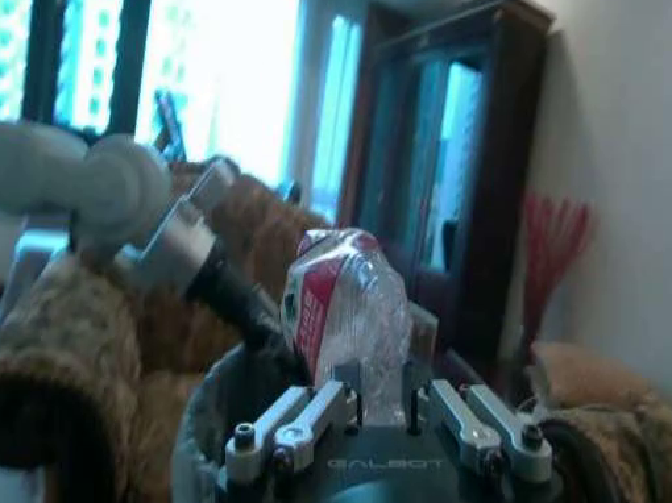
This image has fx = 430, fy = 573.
<question>What is the true 3D distance from pixel (x=42, y=109) to pixel (x=222, y=125)?
[A] 1.30 m
[B] 2.02 m</question>
<answer>[A] 1.30 m</answer>
<question>distance camera pixel (x=222, y=125)
[A] 5.91 m
[B] 9.22 m
[C] 2.43 m
[D] 3.79 m</question>
<answer>[D] 3.79 m</answer>
<question>What's the distance to pixel (x=559, y=260) from the camera position?
[A] 2.27 m
[B] 1.50 m</question>
<answer>[A] 2.27 m</answer>
<question>I want the depth gap: how far behind pixel (x=488, y=329) is pixel (x=84, y=78)?
[A] 0.28 m
[B] 0.61 m</question>
<answer>[B] 0.61 m</answer>
<question>Using depth, how far is pixel (x=84, y=78) from pixel (x=53, y=1)?
[A] 0.43 m
[B] 0.11 m
[C] 0.86 m
[D] 0.22 m</question>
<answer>[A] 0.43 m</answer>
<question>What's the depth of pixel (x=42, y=109) in this frame?
[A] 3.18 m
[B] 1.56 m</question>
<answer>[A] 3.18 m</answer>
<question>From this vantage point, how far off is pixel (x=124, y=33)?
[A] 3.36 m
[B] 1.87 m
[C] 1.04 m</question>
<answer>[A] 3.36 m</answer>
<question>Tell me if pixel (x=53, y=1) is beyond 2 m from the camera.
[A] Yes
[B] No</question>
<answer>[A] Yes</answer>
